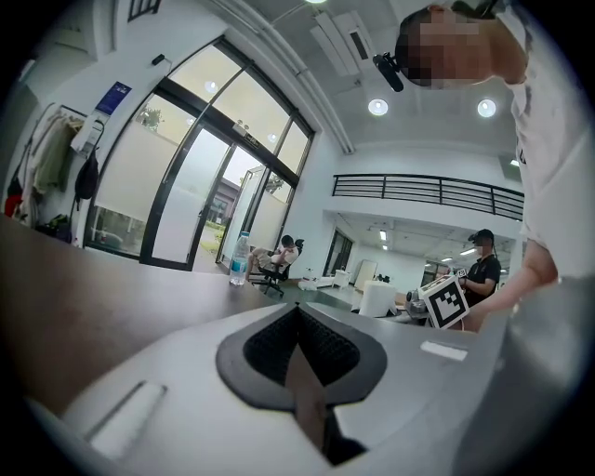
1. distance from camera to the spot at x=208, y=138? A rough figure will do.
I'd estimate 180 centimeters.
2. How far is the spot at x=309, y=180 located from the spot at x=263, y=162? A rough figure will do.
Straight line: 127 centimeters.
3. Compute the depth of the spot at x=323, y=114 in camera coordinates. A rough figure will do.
Roughly 317 centimeters.
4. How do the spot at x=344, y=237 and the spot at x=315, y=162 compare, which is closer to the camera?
I'd say the spot at x=315, y=162.
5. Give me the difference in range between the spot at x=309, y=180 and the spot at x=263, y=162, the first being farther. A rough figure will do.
My estimate is 77 centimeters.
